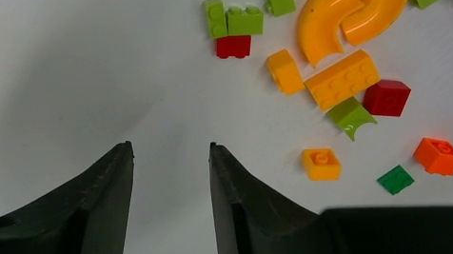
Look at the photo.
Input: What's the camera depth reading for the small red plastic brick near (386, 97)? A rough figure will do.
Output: 7 in.
